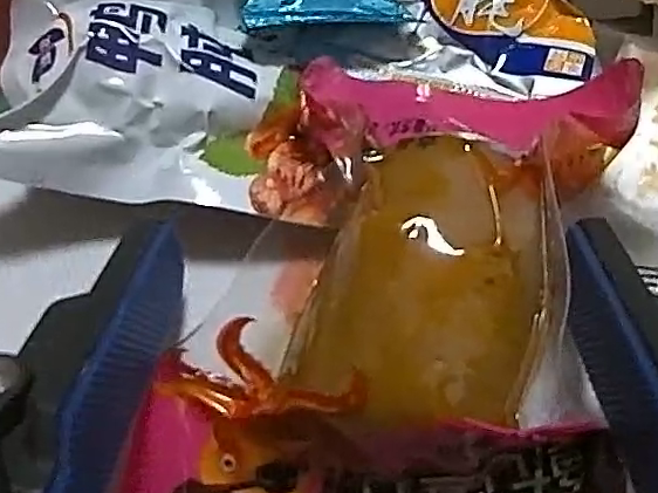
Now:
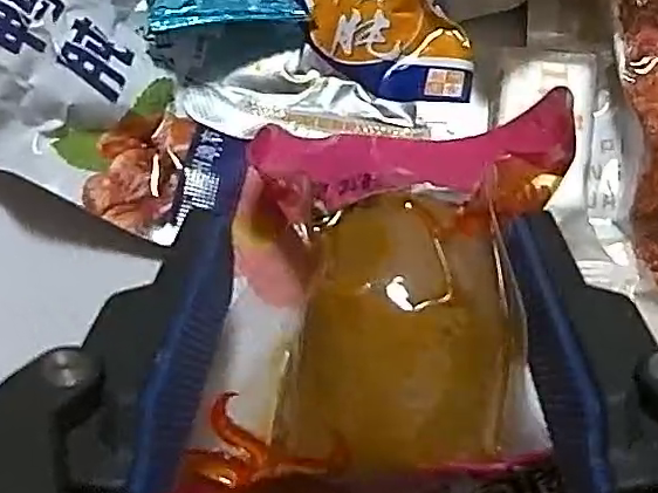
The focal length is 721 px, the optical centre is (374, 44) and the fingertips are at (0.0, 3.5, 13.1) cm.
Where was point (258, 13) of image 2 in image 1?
[361, 15]
